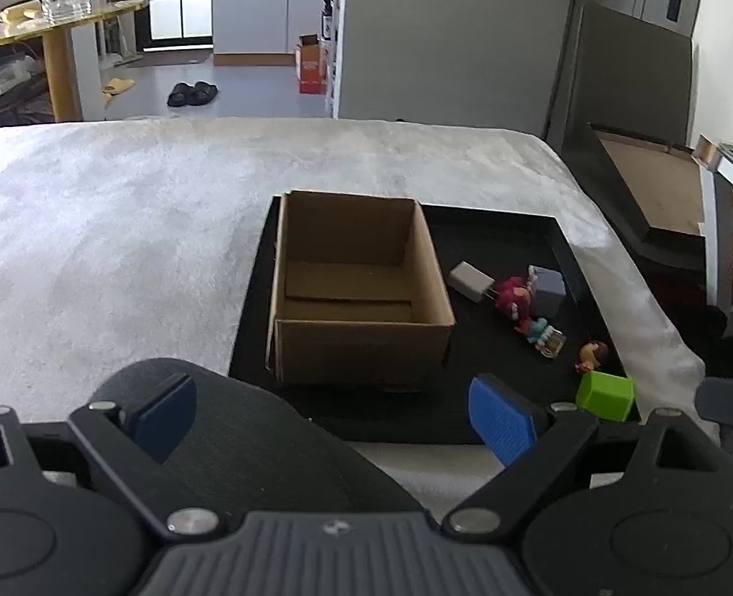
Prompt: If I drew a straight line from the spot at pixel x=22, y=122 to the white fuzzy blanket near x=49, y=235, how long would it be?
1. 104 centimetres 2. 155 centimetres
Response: 1. 104 centimetres

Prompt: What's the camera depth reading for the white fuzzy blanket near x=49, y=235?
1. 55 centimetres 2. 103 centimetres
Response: 1. 55 centimetres

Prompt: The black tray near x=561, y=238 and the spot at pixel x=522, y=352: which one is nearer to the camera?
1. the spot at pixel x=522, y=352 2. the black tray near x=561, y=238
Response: 1. the spot at pixel x=522, y=352

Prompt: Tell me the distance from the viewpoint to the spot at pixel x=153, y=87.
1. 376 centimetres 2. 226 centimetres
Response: 2. 226 centimetres

